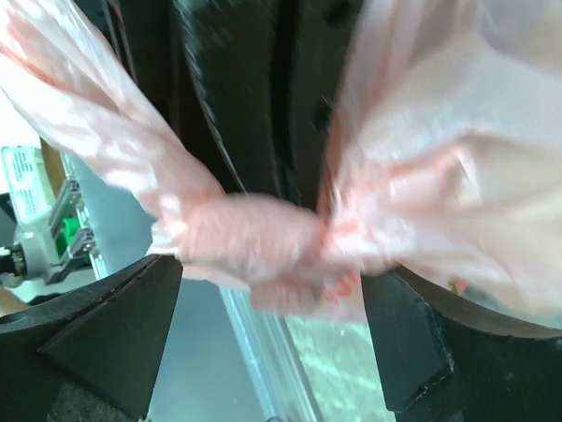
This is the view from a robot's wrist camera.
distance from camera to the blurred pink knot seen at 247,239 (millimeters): 114
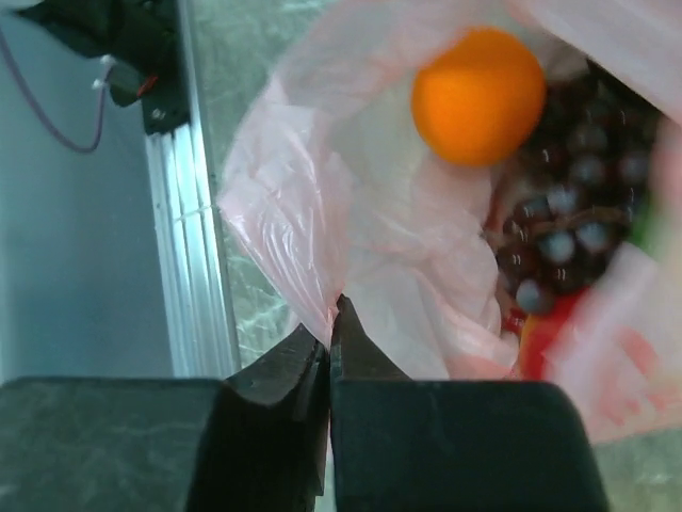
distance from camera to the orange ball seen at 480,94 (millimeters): 226
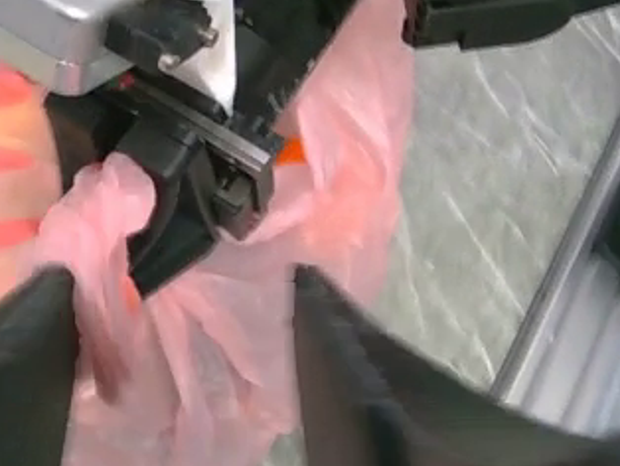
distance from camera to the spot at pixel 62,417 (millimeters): 128
